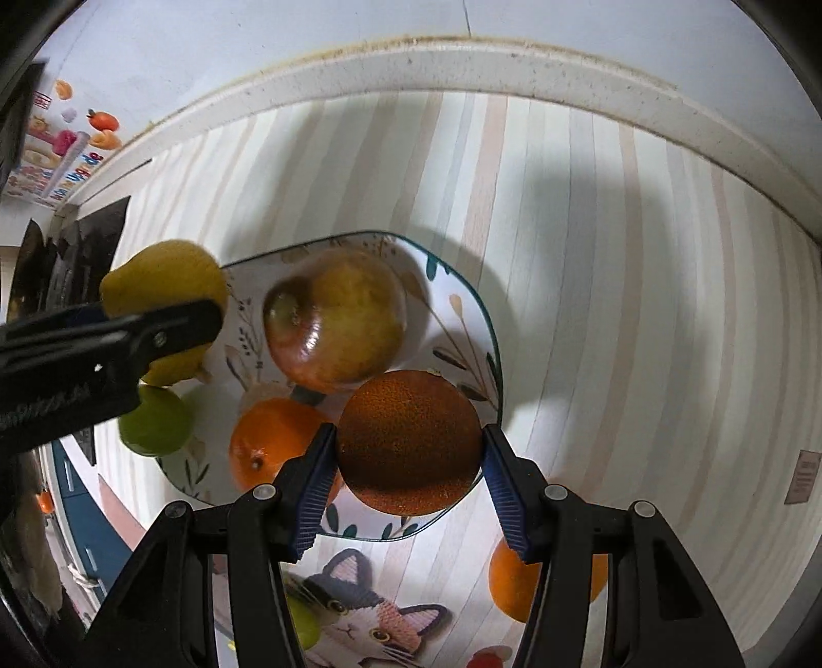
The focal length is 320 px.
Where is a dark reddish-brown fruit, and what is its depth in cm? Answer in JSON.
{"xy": [409, 434], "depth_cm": 9.8}
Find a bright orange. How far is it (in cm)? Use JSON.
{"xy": [278, 430], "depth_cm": 13.0}
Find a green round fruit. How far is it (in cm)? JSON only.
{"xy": [158, 427], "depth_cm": 15.8}
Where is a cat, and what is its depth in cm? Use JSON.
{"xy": [329, 594], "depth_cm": 17.3}
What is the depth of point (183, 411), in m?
0.18
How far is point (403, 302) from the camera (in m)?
0.13
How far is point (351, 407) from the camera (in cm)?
10.9
